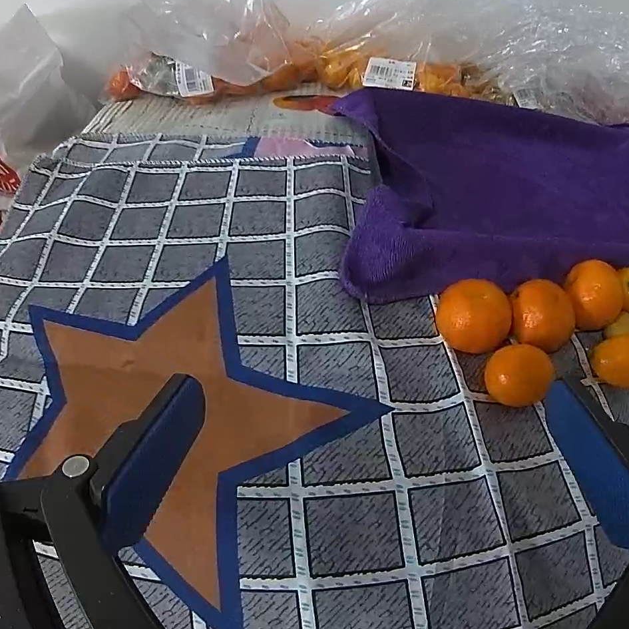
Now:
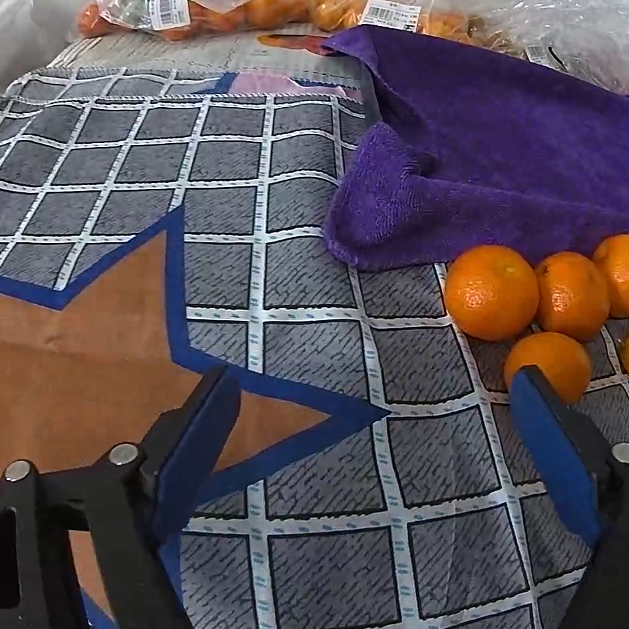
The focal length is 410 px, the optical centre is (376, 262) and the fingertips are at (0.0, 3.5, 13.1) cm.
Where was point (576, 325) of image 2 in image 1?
[543, 338]
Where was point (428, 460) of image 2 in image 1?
[424, 444]
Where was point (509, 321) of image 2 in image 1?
[487, 338]
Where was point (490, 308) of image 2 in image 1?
[471, 328]
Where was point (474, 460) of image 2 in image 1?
[461, 444]
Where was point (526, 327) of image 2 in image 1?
[503, 341]
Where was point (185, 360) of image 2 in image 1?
[237, 375]
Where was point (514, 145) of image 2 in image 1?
[500, 187]
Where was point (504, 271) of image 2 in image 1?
[481, 299]
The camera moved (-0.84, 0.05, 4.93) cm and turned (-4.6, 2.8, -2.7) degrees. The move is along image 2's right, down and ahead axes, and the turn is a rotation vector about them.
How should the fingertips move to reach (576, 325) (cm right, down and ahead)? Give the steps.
Same point in image 1: (543, 338)
Lens distortion: too large to triangulate
Estimated depth ≈ 15.9 cm
Right of the camera ≈ 8.5 cm
Down from the camera ≈ 2.7 cm
From the fingertips = (right, down, depth) − fingertips = (8.5, 2.7, 15.9) − (0.0, 3.5, 13.1) = (8.5, -0.8, 2.8) cm
Between the fingers? no
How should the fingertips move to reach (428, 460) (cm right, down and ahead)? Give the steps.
Same point in image 1: (424, 444)
Lens distortion: large, but it mostly cancels out here
With the camera's turn undone = (424, 444) rotated by (4.6, -2.8, 2.7) degrees = (395, 407)
Shift in y = 407 − 460 = -53 px
Pixels from centre = 407 − 262 = 145 px
Depth = (focal length × move down − pixels from centre × move ahead) ÷ shift = (410 × 0.05 − 145 × 4.93) ÷ (-53) = (20.5 − 714.85) ÷ (-53) = -694.35 ÷ (-53) = 13.1 cm
Right of the camera ≈ 1.8 cm
Down from the camera ≈ 6.9 cm
From the fingertips = (right, down, depth) − fingertips = (1.8, 6.9, 13.1) − (0.0, 3.5, 13.1) = (1.8, 3.4, 0.0) cm
Between the fingers? no
